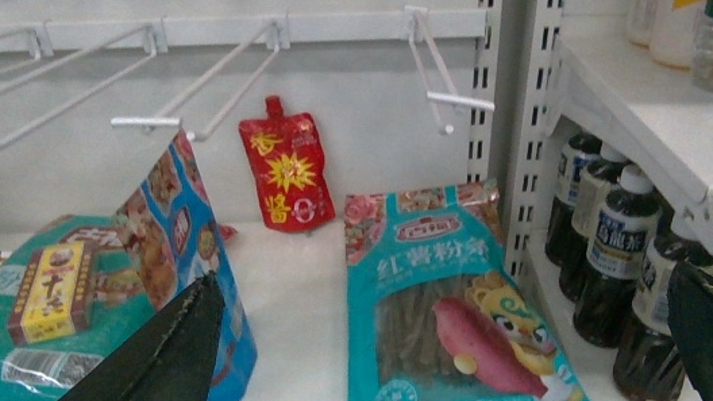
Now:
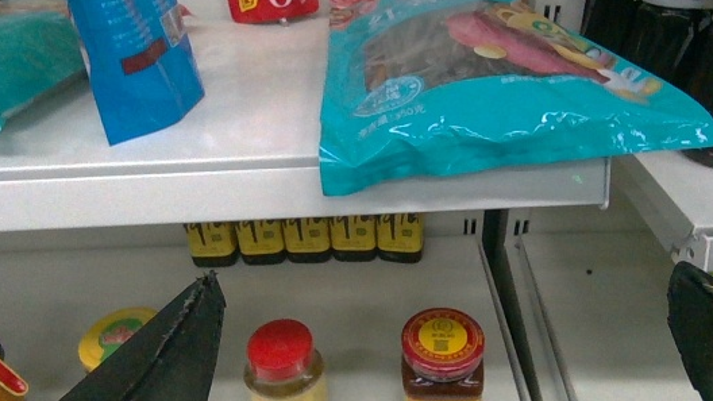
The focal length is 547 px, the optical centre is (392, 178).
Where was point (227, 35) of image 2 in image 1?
[263, 250]
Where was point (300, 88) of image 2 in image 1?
[328, 345]
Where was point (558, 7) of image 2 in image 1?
[530, 207]
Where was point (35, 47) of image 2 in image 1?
hidden
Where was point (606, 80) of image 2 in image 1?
[545, 391]
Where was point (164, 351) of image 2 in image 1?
on the gripper
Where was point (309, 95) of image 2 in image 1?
[336, 355]
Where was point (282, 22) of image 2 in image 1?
[306, 232]
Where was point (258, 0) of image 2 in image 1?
[287, 217]
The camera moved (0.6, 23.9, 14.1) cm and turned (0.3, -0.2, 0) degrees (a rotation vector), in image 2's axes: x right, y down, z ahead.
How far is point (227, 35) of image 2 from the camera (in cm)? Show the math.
In image 1: (263, 250)
Lens distortion: small
Without the rotation = (263, 250) rotated by (-0.3, 0.2, 0) degrees = (265, 253)
Disparity in y = 253 − 35 = 218 px
Pixels from centre = 253 − 178 = 75 px
Depth = (focal length × move down − pixels from centre × move ahead) / disparity = (547 × 23.9 − 75 × 14.1) / 218 = (13073.3 − 1057.5) / 218 = 12015.8 / 218 = 55.1 cm
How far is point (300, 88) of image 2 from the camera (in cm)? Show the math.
In image 1: (328, 345)
Lens distortion: small
Without the rotation = (328, 345) rotated by (-0.3, 0.2, 0) degrees = (330, 348)
Disparity in y = 348 − 88 = 260 px
Pixels from centre = 348 − 178 = 170 px
Depth = (focal length × move down − pixels from centre × move ahead) / disparity = (547 × 23.9 − 170 × 14.1) / 260 = (13073.3 − 2397) / 260 = 10676.3 / 260 = 41.1 cm
